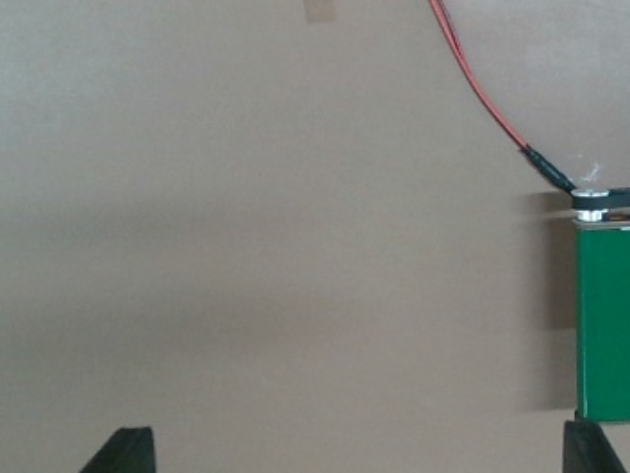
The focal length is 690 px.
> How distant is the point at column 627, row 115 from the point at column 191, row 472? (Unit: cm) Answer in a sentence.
Measured in 3D, the distance from the point at column 191, row 472 to the point at column 627, row 115 is 47.5 centimeters.
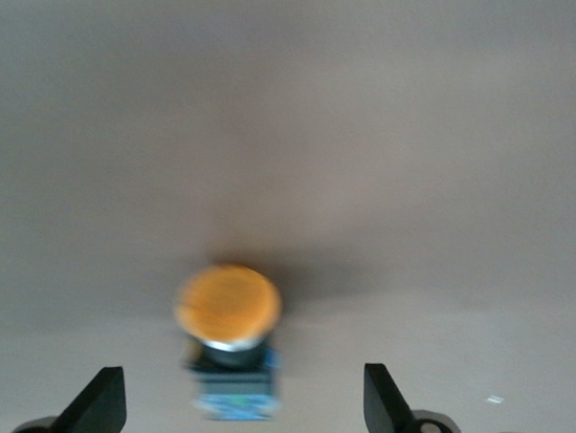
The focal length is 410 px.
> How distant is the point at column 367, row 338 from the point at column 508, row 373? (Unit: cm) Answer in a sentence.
Measured in 3D, the distance from the point at column 508, row 373 to the point at column 367, row 338 is 8.7 centimeters.
